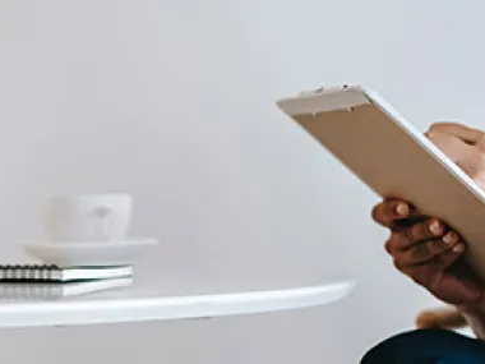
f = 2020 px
How long is the white saucer at column 89, row 252 in actual size?
Around 0.12 m
Find the distance between the white saucer at column 89, row 252 and the camera.
Around 1.87 m
